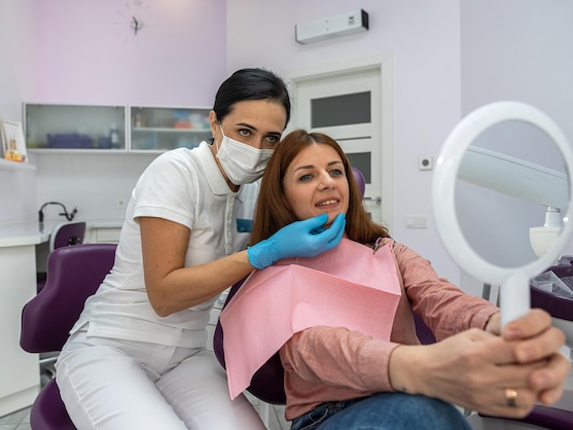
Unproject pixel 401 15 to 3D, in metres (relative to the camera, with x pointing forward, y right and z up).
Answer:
(3.85, 0.93, 1.61)

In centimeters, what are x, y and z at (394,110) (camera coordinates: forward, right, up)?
(388, 88, 85)

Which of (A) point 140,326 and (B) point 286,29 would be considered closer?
(A) point 140,326

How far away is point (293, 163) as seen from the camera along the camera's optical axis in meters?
1.29

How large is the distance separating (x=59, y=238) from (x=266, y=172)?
1.94m

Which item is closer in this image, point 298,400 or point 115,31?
point 298,400

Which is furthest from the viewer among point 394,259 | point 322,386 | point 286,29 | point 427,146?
point 286,29

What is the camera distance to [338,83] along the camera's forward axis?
169 inches

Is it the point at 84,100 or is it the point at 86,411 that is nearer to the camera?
the point at 86,411

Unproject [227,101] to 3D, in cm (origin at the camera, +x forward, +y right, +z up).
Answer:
(135, -17, 32)

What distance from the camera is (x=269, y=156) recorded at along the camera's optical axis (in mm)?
1381

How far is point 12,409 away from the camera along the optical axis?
2.51 meters

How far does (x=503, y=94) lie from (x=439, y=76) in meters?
1.12

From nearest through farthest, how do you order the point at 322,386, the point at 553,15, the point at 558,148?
the point at 558,148
the point at 322,386
the point at 553,15

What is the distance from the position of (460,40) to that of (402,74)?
490 mm

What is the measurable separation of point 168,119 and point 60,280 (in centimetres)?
318

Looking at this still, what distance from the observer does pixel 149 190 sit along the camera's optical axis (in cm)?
122

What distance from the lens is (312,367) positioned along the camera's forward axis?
89 cm

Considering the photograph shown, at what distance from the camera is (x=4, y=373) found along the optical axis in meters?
2.44

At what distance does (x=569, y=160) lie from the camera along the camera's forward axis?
649 millimetres

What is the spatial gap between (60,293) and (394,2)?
11.5 ft

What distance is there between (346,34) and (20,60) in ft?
9.12

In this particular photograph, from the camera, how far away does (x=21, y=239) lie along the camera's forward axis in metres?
2.48
